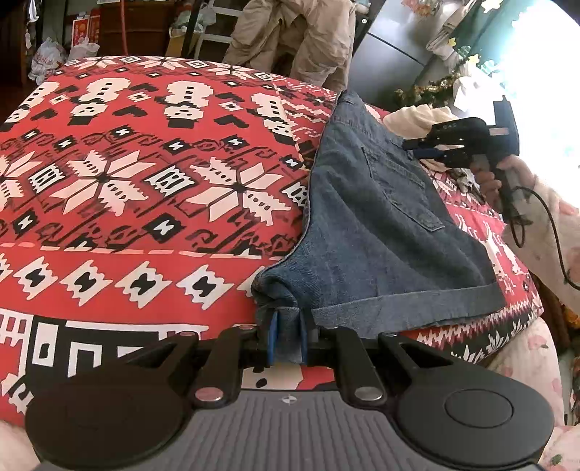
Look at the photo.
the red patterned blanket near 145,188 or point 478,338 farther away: Point 478,338.
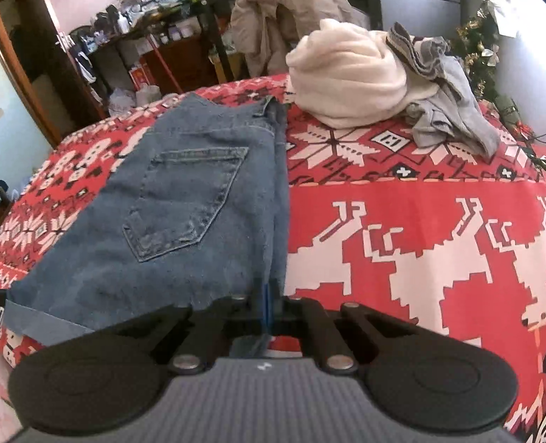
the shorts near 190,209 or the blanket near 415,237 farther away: The shorts.
